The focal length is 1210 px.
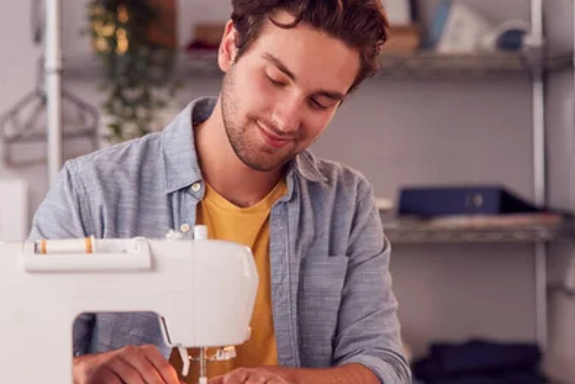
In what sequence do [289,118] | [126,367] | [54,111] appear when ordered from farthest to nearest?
[54,111], [289,118], [126,367]

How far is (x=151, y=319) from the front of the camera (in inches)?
84.8

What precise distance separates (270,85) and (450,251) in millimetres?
2081

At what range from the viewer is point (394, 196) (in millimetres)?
4028

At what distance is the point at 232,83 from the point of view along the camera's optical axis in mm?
2158

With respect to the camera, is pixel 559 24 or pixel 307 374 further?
pixel 559 24

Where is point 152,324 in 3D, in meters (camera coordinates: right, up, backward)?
(-0.24, -0.24, -2.15)

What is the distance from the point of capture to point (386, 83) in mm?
4045

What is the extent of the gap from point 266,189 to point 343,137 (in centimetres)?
176

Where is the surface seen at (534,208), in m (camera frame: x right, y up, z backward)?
(0.77, -0.05, -3.76)

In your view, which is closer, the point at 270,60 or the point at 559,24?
the point at 270,60

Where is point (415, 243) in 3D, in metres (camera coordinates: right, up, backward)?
(0.43, -0.17, -4.02)

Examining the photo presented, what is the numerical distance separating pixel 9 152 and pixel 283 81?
2096 millimetres

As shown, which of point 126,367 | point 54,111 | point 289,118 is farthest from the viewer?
point 54,111

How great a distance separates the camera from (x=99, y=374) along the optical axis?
1.75m

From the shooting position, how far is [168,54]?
3665 millimetres

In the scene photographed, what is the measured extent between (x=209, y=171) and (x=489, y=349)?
5.84 ft

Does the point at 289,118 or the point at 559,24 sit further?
the point at 559,24

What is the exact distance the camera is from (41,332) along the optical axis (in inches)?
65.3

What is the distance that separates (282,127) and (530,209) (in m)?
1.84

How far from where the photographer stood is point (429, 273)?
4.04m

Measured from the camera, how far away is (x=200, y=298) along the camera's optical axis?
1.68 m

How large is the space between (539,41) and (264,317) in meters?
2.15
